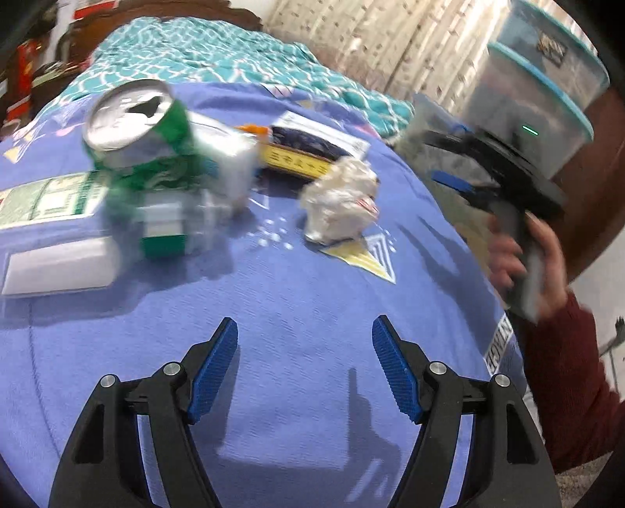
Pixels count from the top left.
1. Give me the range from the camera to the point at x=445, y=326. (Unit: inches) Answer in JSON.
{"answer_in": 8}
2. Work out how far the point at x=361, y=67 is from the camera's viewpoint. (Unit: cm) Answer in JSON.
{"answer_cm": 108}
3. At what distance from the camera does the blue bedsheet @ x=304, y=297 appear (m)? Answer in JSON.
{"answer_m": 0.17}
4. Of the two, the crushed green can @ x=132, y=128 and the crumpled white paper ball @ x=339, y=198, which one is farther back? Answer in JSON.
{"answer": "crumpled white paper ball"}
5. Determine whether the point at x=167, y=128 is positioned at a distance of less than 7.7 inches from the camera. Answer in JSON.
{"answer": true}
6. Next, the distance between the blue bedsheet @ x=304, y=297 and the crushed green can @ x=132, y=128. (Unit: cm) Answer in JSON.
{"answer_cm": 15}
